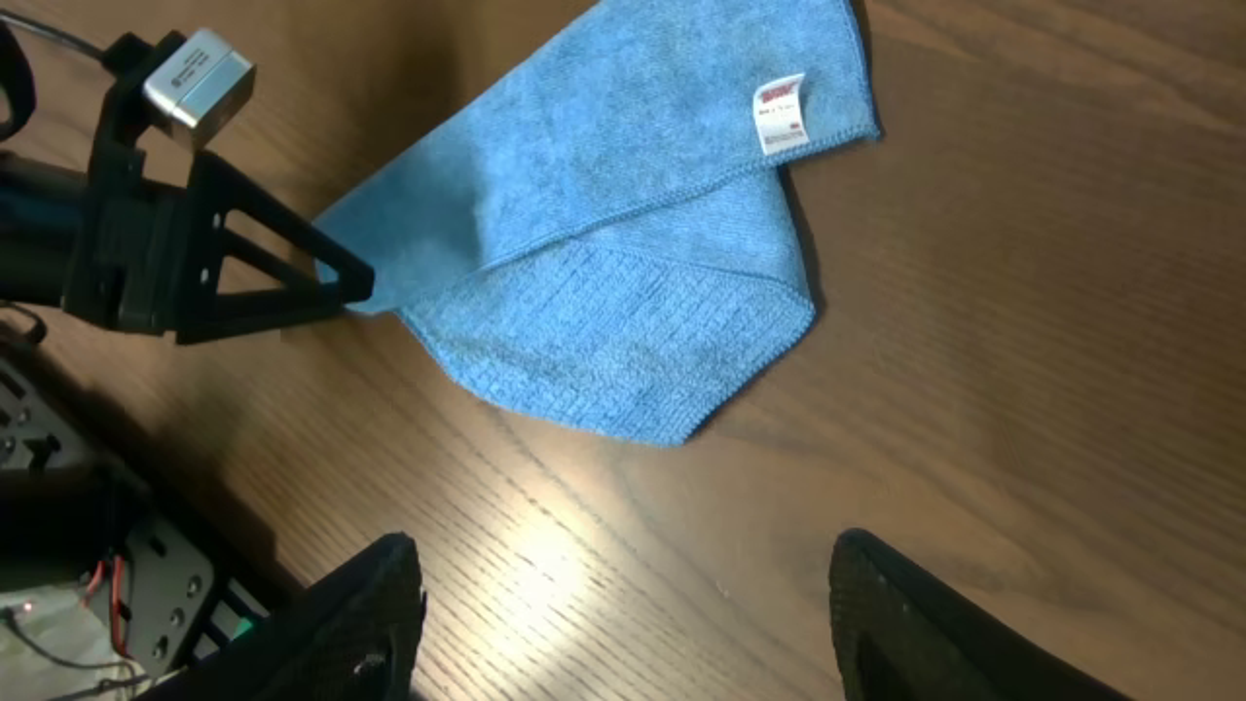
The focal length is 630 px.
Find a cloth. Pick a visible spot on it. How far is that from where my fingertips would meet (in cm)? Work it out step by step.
Where the fingertips would meet: at (615, 579), depth: about 9.5 cm
Cloth: at (573, 232), depth: about 31.5 cm
Forward = object depth - fingertip depth = 31.5 - 9.5 = 22.0 cm
Right of the fingertips: about -2.2 cm
Down from the fingertips: about -9.2 cm
Total distance = sqrt(forward^2 + right^2 + down^2) = sqrt(22.0^2 + (-2.2)^2 + (-9.2)^2) = 23.9 cm
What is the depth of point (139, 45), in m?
0.256
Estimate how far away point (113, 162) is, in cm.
22.3
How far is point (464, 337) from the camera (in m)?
0.325
